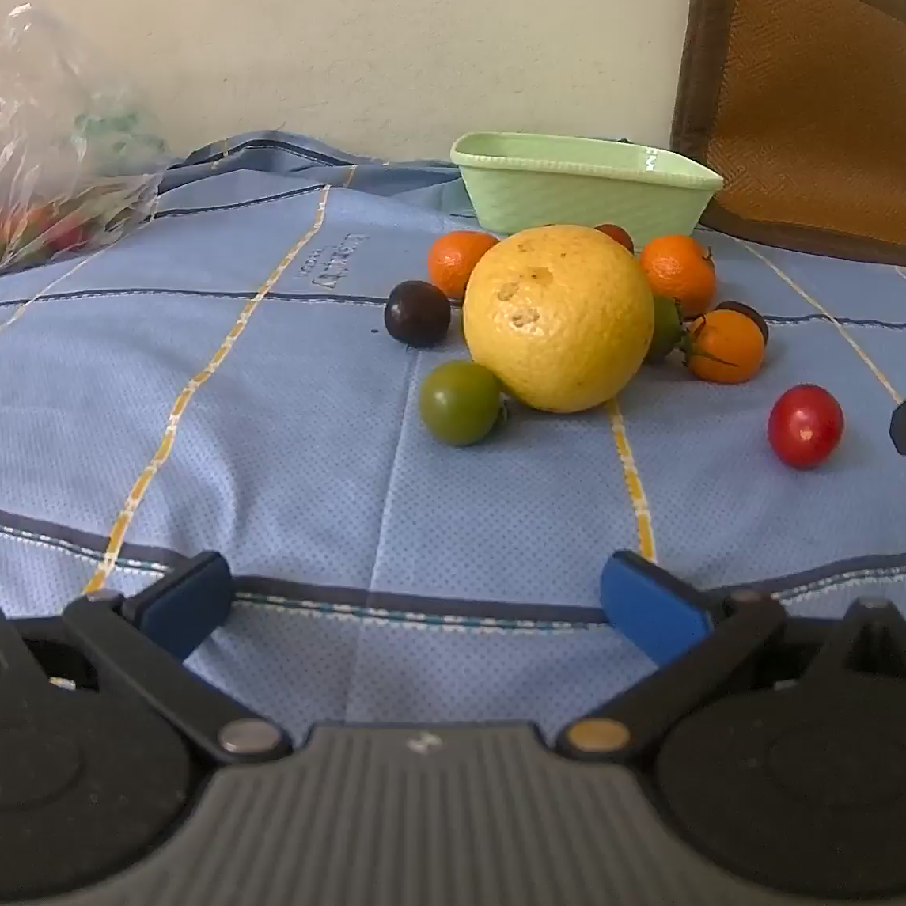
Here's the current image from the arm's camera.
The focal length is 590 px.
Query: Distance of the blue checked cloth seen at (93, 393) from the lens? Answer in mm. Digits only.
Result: 220
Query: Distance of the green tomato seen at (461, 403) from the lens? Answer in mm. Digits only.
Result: 186
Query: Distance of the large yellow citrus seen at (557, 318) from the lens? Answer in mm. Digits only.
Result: 178
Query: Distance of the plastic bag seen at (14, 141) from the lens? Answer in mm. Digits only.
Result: 320
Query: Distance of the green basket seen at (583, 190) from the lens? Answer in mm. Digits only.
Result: 317
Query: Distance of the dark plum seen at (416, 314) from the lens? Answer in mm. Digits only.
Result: 237
